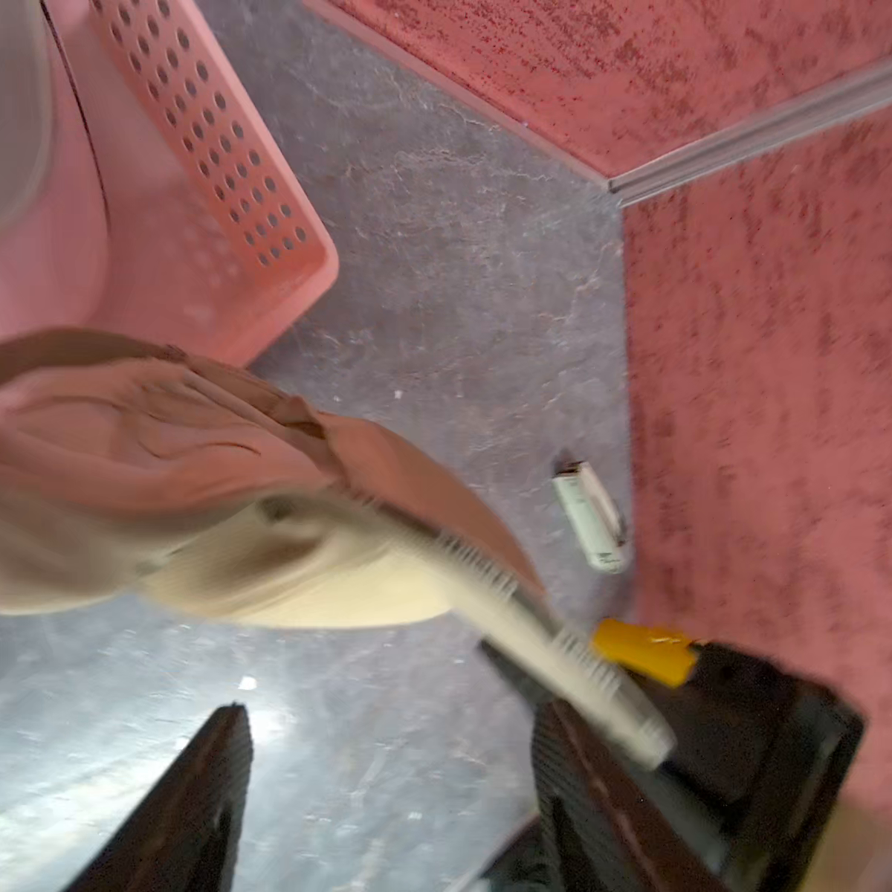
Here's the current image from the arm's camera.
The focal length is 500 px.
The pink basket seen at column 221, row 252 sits 313 millimetres from the gripper's fingertips.
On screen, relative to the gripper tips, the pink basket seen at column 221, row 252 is higher.
